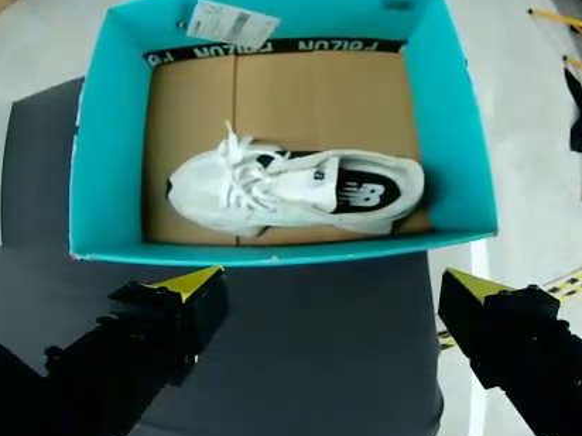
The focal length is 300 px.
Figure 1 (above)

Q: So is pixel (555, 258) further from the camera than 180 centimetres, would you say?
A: nope
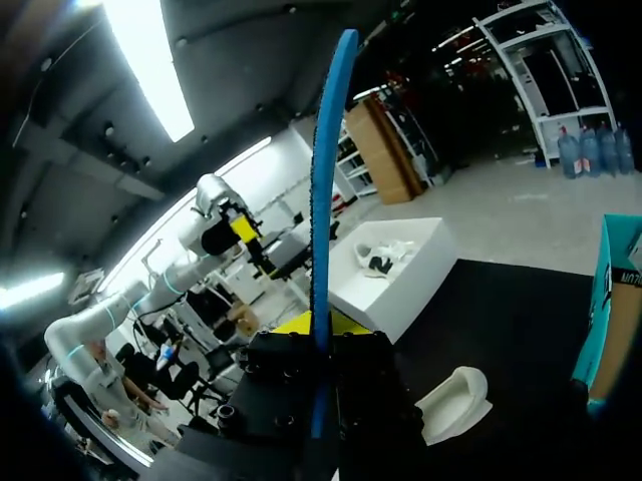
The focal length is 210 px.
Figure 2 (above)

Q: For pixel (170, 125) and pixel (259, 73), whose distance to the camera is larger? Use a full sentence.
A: Of the two, pixel (170, 125) and pixel (259, 73), the farther is pixel (259, 73).
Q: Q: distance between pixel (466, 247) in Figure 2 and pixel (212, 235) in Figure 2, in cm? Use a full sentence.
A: The distance of pixel (466, 247) in Figure 2 from pixel (212, 235) in Figure 2 is about 188.5 centimetres.
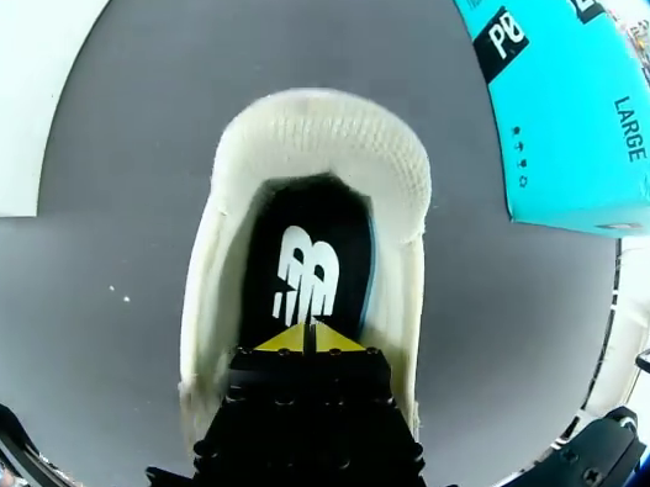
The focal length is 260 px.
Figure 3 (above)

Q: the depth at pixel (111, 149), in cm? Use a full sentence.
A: Relative to the camera, pixel (111, 149) sits at a depth of 13.3 centimetres.
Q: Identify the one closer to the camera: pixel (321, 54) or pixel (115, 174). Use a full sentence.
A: In this photo, of pixel (321, 54) and pixel (115, 174), the one closer to the camera is pixel (115, 174).
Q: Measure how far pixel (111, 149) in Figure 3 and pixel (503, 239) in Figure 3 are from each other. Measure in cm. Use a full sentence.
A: In the real scene, pixel (111, 149) in Figure 3 and pixel (503, 239) in Figure 3 are separated by 31.3 centimetres, point to point.
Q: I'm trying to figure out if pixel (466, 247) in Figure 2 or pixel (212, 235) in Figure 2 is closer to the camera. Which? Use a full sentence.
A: Checking pixel (466, 247) in Figure 2 against pixel (212, 235) in Figure 2, the one with less depth is pixel (212, 235) in Figure 2.
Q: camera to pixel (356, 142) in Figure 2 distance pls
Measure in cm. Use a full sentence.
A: Along the camera's viewing axis, pixel (356, 142) in Figure 2 is 352.3 centimetres out.
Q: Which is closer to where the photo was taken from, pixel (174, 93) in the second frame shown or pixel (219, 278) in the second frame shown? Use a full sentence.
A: Between pixel (174, 93) in the second frame shown and pixel (219, 278) in the second frame shown, the one closer to the camera is pixel (174, 93) in the second frame shown.
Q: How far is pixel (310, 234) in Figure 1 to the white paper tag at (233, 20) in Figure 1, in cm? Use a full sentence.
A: The segment joining pixel (310, 234) in Figure 1 and the white paper tag at (233, 20) in Figure 1 has a length of 28.6 centimetres.
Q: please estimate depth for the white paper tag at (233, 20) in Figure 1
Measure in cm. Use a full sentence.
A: Looking through the camera, the white paper tag at (233, 20) in Figure 1 is about 30.5 centimetres away.
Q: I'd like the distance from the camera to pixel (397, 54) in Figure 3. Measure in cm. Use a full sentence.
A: The z-distance from the camera to pixel (397, 54) in Figure 3 is 16.5 centimetres.
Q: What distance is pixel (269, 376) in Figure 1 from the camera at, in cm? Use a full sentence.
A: Pixel (269, 376) in Figure 1 appears at a camera distance of 37.9 centimetres.
